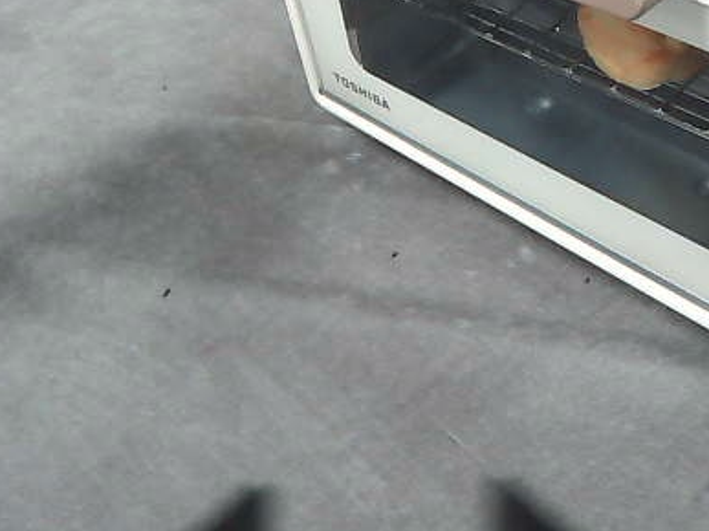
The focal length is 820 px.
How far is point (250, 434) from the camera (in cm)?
38.7
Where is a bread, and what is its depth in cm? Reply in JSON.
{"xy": [636, 55], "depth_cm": 32.3}
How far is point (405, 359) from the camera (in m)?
0.398
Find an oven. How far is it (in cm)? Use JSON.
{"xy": [704, 107], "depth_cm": 40.8}
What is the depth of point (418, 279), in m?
0.425
